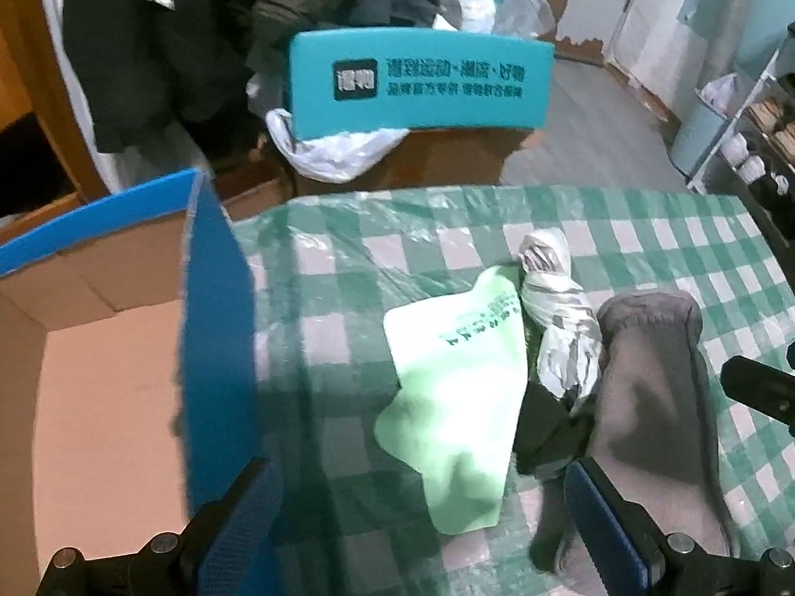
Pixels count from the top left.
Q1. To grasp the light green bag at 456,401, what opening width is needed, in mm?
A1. That'd be about 78 millimeters.

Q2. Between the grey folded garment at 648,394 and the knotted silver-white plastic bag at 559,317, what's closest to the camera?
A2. the grey folded garment

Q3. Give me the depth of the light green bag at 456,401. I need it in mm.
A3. It's 238 millimeters away.

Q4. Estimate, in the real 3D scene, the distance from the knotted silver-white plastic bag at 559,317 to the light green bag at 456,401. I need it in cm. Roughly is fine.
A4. roughly 9 centimeters

